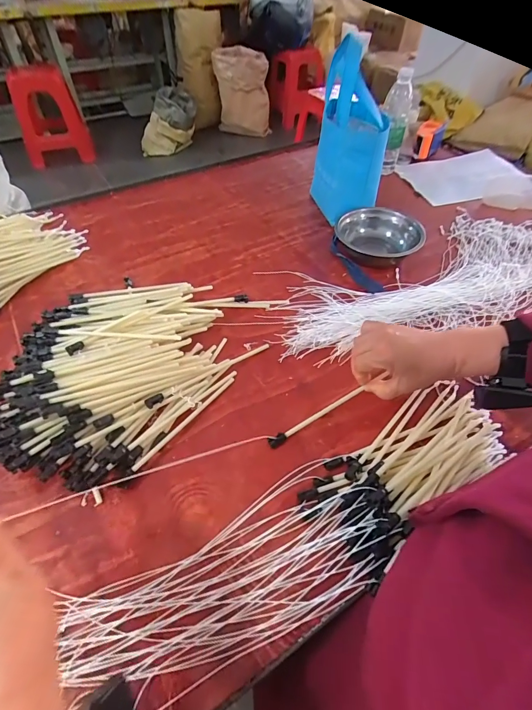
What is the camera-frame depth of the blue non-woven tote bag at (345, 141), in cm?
73.6
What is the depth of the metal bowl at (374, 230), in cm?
71.0
